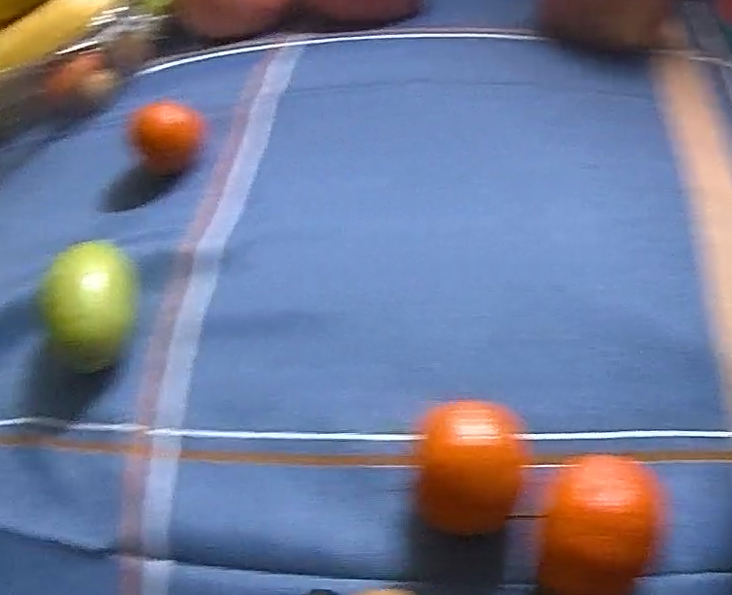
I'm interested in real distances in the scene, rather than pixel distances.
- measured distance point (233, 569) to point (359, 276): 11cm
- closer to viewer point (373, 45) vs point (278, 384): point (278, 384)
- viewer distance to point (437, 19): 32cm
- depth order point (233, 569) vs point (606, 581) - farther: point (233, 569)
- point (359, 276) distance from lens: 22cm
